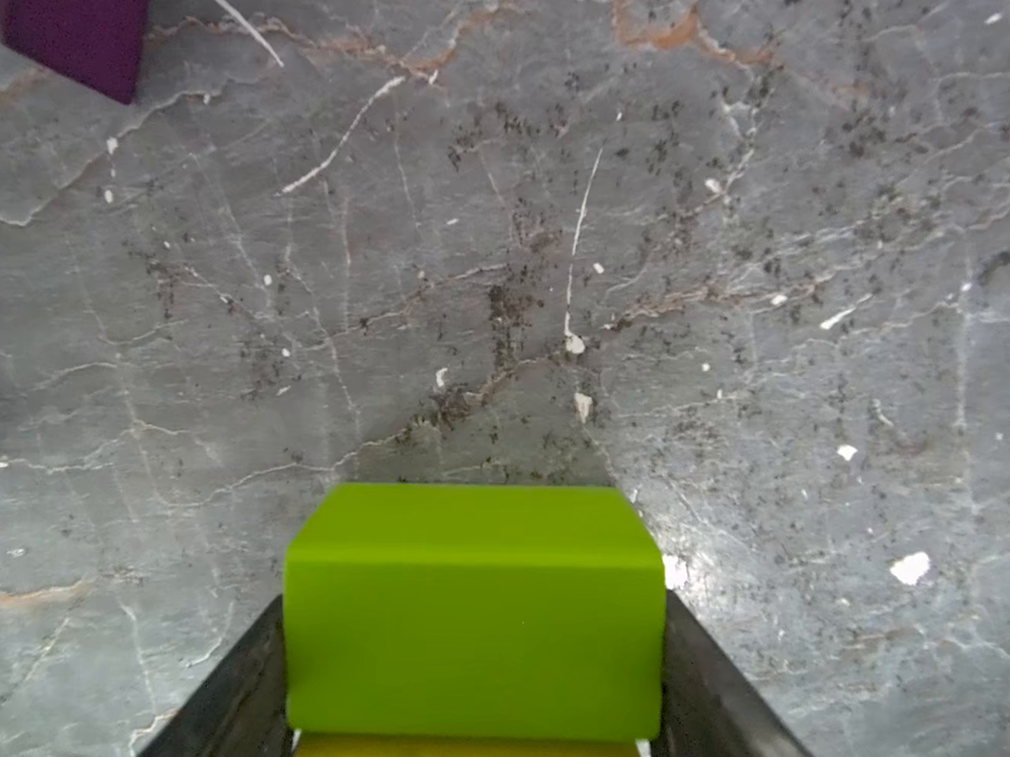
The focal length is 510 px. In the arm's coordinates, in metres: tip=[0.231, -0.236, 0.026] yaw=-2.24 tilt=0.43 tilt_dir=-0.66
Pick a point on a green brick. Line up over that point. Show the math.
Green brick: at (473, 613)
Where the gripper would land: (473, 628)
Error right in the picture ≈ 0.000 m
Error up in the picture ≈ 0.011 m
Picture right, in the arm's axes = (cos(yaw), sin(yaw)) = (cos(-2.24), sin(-2.24)) = (-0.620, -0.784)
Picture up, in the arm's axes = (-sin(yaw), cos(yaw)) = (0.784, -0.620)
Move = error right × picture right + error up × picture up = 0.000 × (-0.620, -0.784) + 0.011 × (0.784, -0.620) = (0.009, -0.007) m
Target = tip + move = (0.231, -0.236) + (0.009, -0.007) = (0.240, -0.243) m
Length of the move = √(0.009² + (-0.007)²) = 0.011 m
Lined up to begin with (within 0.02 m)? 0.011 < 0.02, so yes
